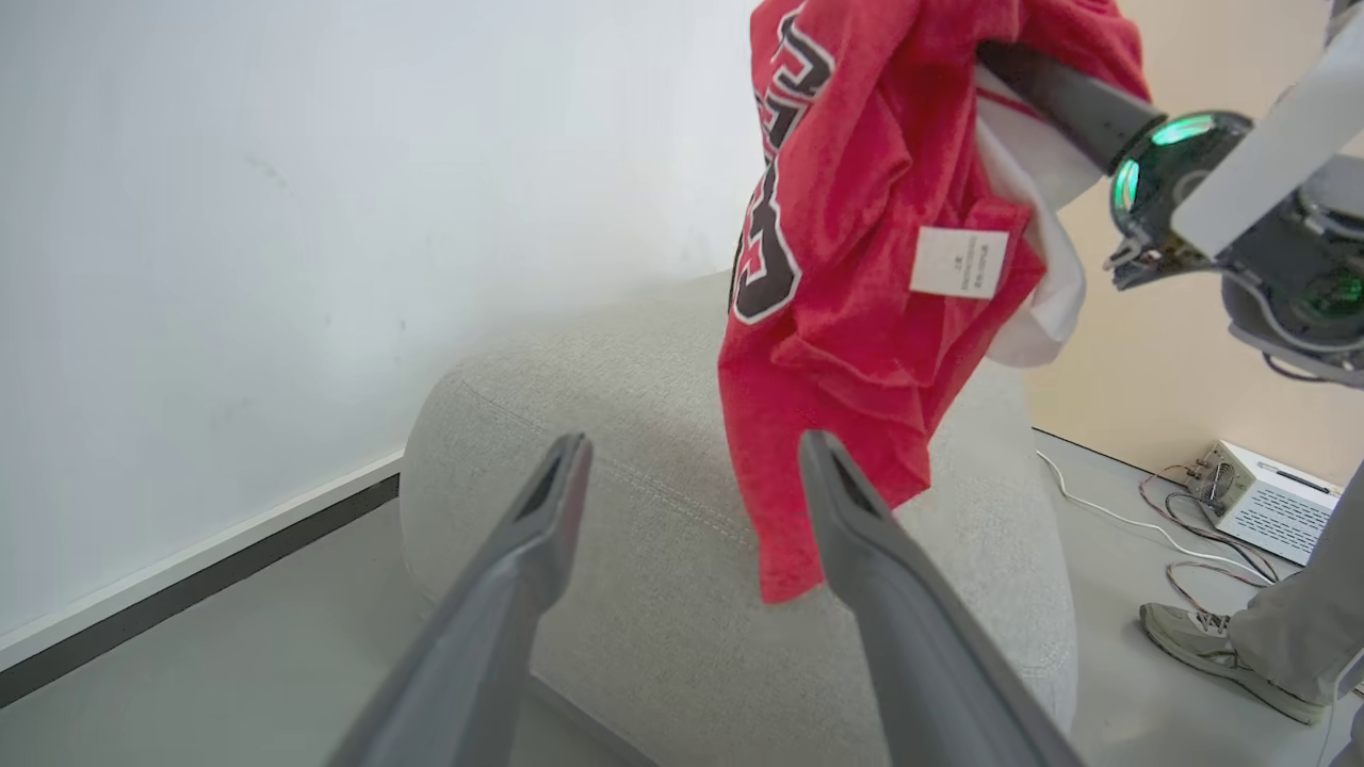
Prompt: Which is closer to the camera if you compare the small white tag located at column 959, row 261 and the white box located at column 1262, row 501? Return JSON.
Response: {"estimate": "small white tag"}

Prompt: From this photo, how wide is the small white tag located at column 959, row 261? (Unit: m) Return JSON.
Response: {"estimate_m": 0.033}

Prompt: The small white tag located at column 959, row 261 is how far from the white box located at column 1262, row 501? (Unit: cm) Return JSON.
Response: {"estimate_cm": 161.5}

